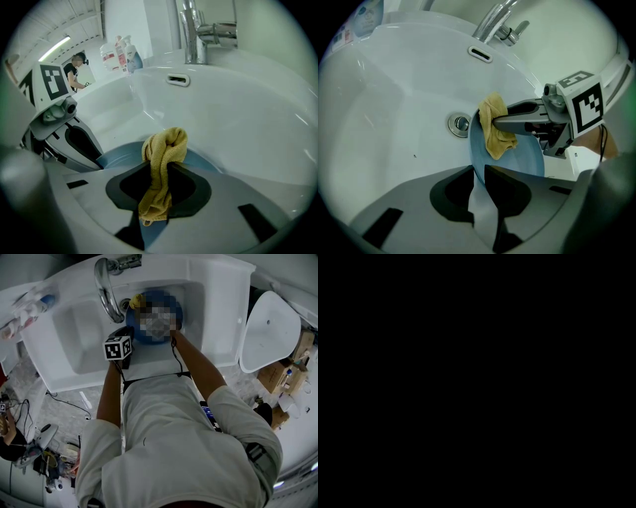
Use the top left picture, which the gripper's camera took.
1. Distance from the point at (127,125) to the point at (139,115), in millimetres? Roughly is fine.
54 mm.
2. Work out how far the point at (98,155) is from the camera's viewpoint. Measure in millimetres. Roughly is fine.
115 mm.
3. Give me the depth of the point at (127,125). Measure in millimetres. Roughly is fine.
225 mm.
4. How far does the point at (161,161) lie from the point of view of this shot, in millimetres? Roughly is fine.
89 mm.
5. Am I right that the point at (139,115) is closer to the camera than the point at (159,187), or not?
No.
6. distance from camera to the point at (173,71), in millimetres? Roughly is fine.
112 mm.
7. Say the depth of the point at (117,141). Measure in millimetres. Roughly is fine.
191 mm.
